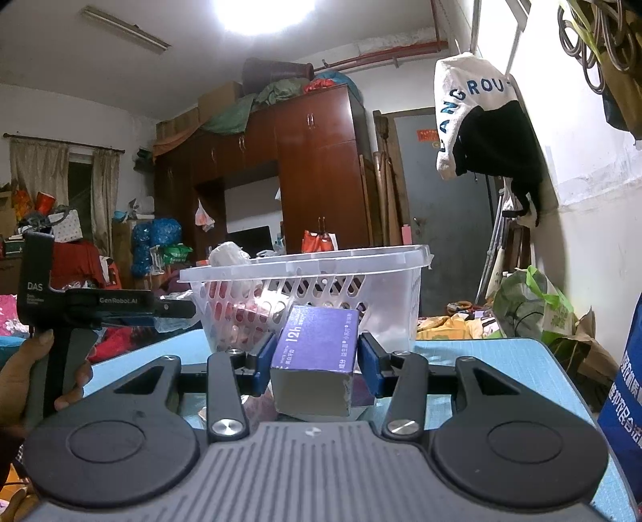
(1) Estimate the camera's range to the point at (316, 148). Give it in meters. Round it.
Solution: 2.5 metres
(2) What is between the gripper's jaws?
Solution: A small purple and white box is between the gripper's jaws.
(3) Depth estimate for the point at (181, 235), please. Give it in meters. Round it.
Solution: 3.3 metres
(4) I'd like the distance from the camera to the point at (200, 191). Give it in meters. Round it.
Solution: 3.3 metres
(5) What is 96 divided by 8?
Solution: 96 divided by 8 is 12.
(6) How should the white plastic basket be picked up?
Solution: Grip it firmly by its rim and keep it level so nothing inside spills out.
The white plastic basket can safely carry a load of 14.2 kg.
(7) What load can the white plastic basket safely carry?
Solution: The white plastic basket can safely carry 14.2 kg.
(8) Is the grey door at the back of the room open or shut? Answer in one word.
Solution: Shut
